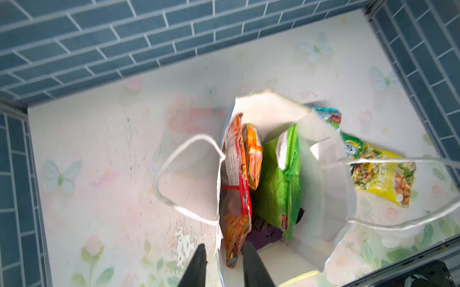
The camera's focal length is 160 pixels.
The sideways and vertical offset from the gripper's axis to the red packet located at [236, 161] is 1.8 centimetres right and 3.5 centimetres down.
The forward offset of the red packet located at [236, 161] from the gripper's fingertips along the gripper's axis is 15.4 centimetres.
